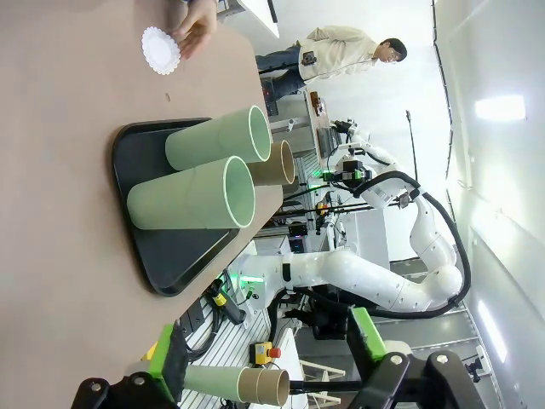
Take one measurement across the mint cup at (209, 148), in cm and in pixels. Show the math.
Physical size: about 17.3 cm
Edges: (169, 162), (269, 129)
Size in pixels = sqrt((269 - 169)^2 + (162 - 129)^2) = 105 px
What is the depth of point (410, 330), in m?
3.311
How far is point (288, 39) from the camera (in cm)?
274.4
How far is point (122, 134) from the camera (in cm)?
37.4
